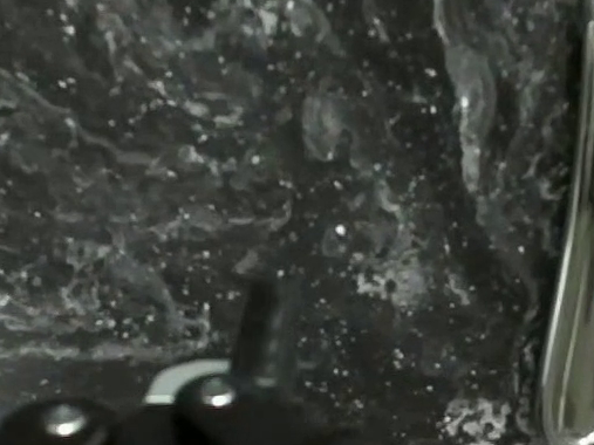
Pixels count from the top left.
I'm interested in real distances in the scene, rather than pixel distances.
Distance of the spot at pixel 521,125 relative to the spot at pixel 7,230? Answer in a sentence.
Going straight from the spot at pixel 7,230 to the spot at pixel 521,125 covers 121 mm.
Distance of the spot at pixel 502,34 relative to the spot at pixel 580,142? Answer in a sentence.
Going straight from the spot at pixel 580,142 to the spot at pixel 502,34 covers 30 mm.
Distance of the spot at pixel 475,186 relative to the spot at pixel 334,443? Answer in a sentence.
Going straight from the spot at pixel 334,443 to the spot at pixel 475,186 covers 112 mm.
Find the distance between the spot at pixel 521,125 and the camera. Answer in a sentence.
The camera sees the spot at pixel 521,125 at a depth of 192 mm.
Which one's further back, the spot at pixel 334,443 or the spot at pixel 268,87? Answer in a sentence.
Measured from the camera, the farther of the spot at pixel 334,443 and the spot at pixel 268,87 is the spot at pixel 268,87.
